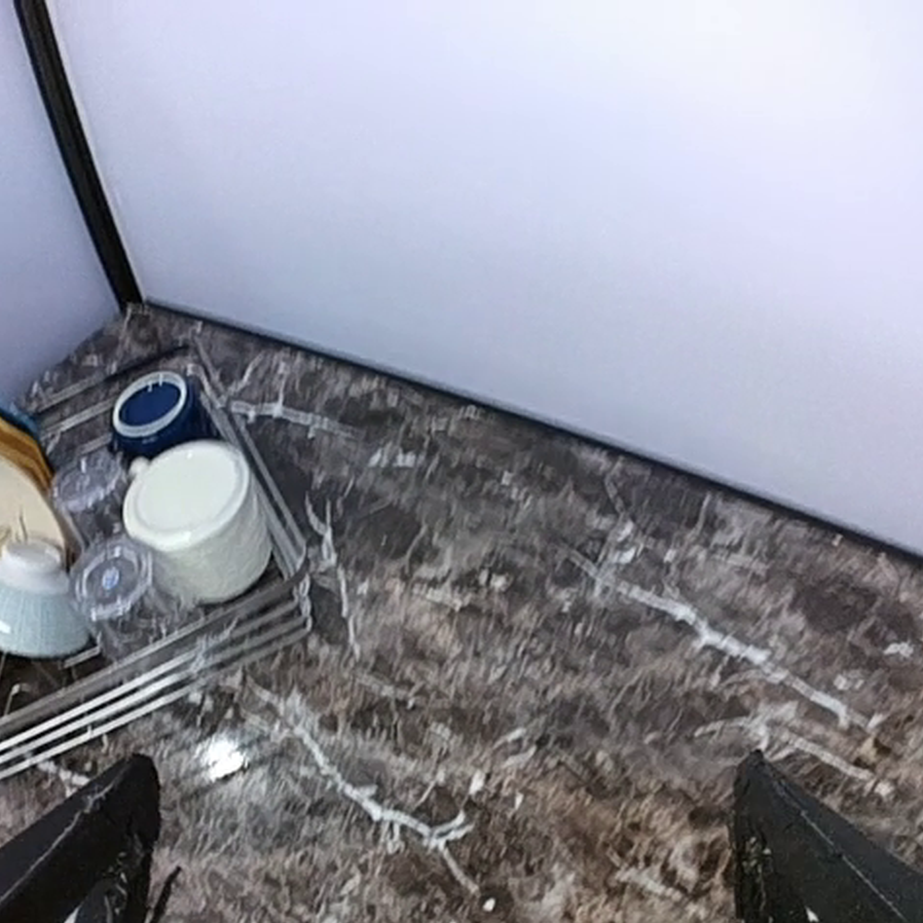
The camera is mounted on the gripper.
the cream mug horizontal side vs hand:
left
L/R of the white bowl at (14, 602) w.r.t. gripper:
left
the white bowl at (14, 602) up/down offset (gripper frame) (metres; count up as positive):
-0.170
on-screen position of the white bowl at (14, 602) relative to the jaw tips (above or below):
above
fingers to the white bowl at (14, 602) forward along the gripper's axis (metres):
0.256
